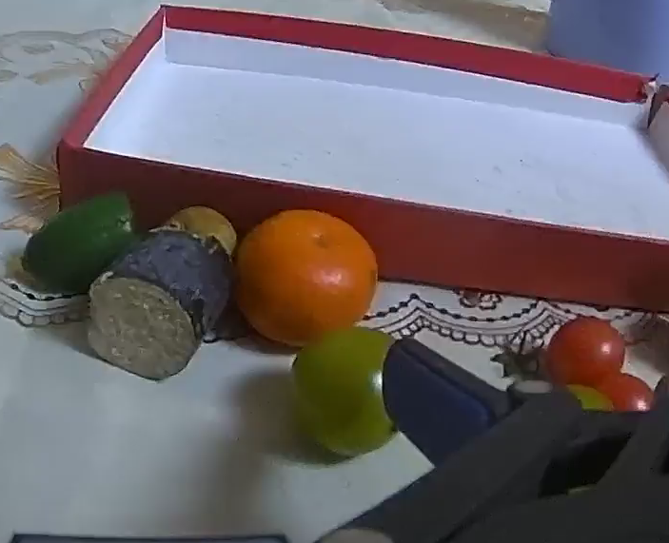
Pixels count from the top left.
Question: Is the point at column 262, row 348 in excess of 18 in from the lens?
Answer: No

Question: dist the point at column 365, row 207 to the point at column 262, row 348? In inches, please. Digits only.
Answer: 2.3

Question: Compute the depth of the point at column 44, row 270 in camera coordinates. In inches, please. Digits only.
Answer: 8.3

